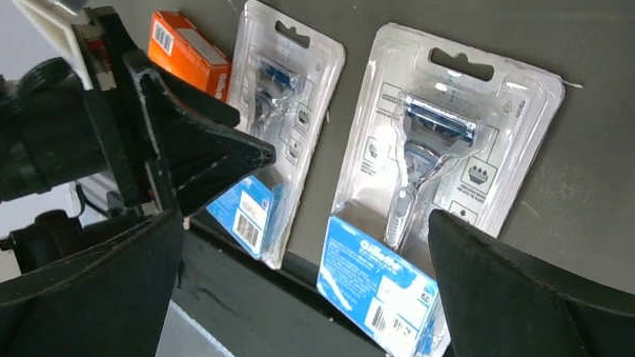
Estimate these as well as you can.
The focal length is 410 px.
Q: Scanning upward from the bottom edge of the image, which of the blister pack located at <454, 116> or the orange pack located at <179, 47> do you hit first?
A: The blister pack.
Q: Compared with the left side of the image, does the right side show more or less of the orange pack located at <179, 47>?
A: Less.
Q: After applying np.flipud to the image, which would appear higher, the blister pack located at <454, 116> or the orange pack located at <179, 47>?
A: The blister pack.
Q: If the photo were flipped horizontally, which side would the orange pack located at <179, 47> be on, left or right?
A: Right.
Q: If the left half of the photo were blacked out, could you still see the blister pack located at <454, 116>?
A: Yes.
